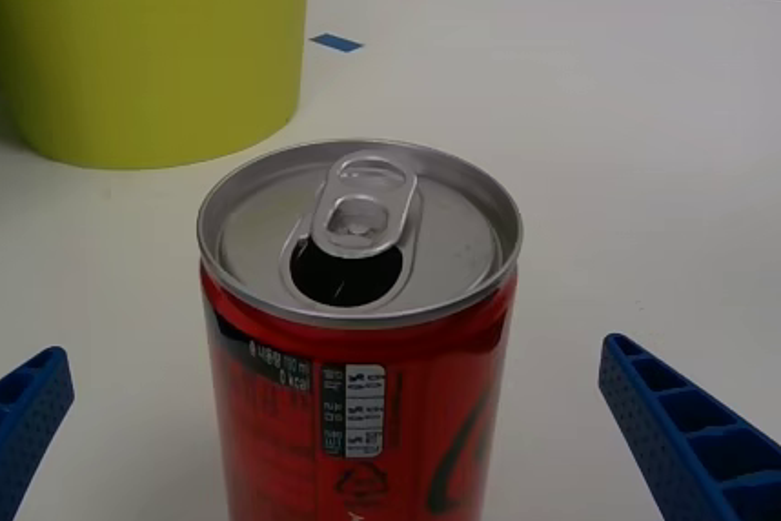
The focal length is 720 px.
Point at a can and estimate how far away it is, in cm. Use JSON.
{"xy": [357, 339], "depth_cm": 9.6}
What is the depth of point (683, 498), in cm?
10.5
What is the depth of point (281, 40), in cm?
35.3
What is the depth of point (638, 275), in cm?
26.8
